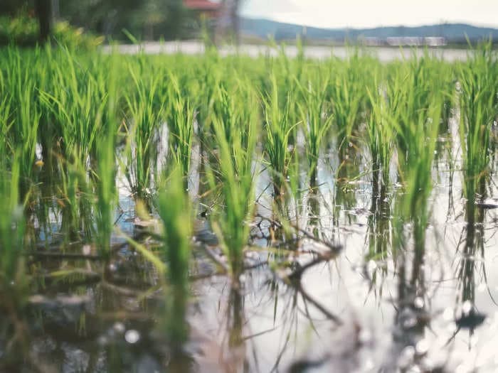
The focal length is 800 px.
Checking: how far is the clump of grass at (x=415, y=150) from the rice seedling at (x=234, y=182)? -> About 11.1 inches.
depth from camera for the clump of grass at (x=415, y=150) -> About 42.7 inches.
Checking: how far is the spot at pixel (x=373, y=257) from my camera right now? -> About 40.2 inches.
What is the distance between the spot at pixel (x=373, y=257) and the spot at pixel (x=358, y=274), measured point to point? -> About 2.1 inches.
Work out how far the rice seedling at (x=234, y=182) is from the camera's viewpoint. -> About 37.4 inches.
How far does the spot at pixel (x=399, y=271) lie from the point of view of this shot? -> About 38.7 inches.
